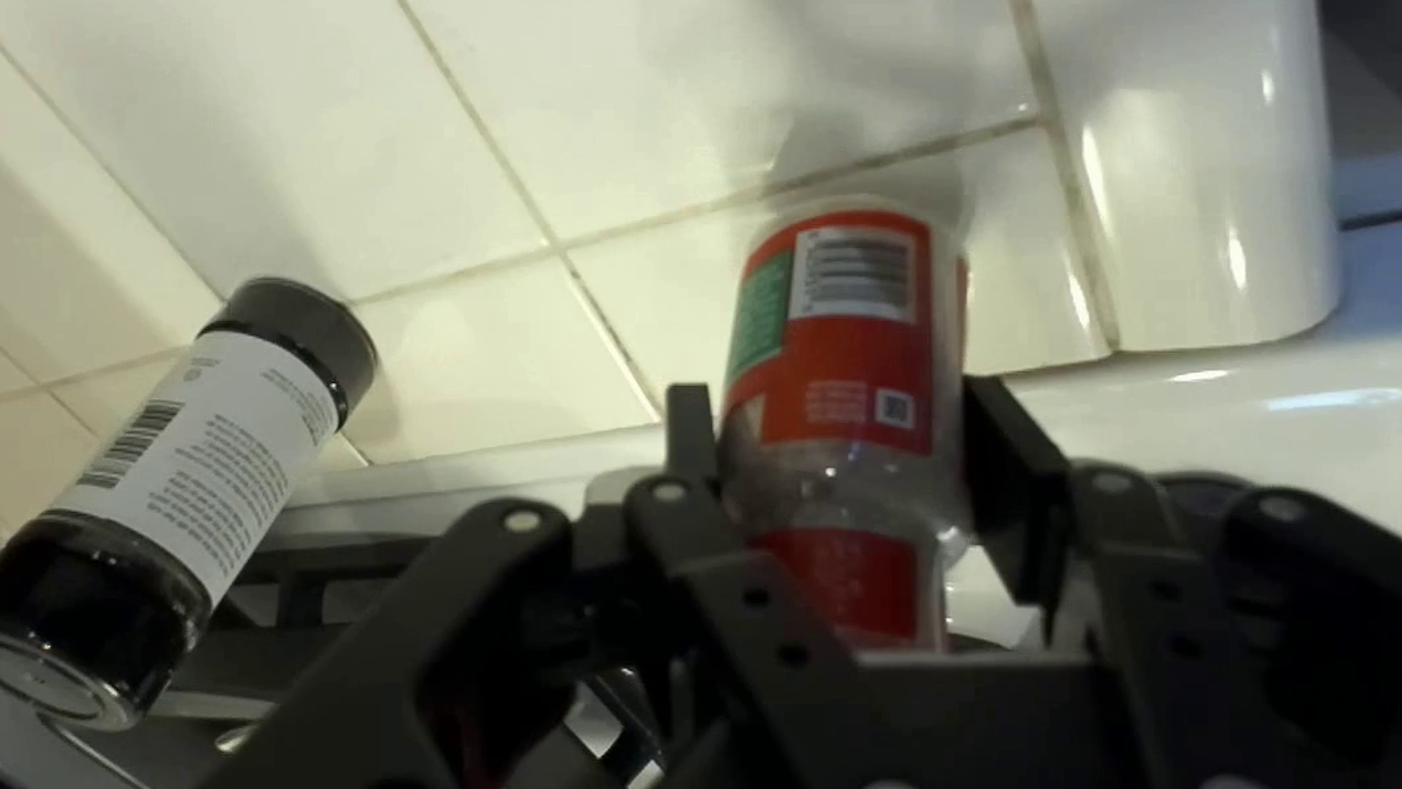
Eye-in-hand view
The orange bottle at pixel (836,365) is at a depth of 14.6 cm.
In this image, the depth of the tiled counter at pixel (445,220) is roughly 23.8 cm.
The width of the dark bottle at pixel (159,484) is 4.1 cm.
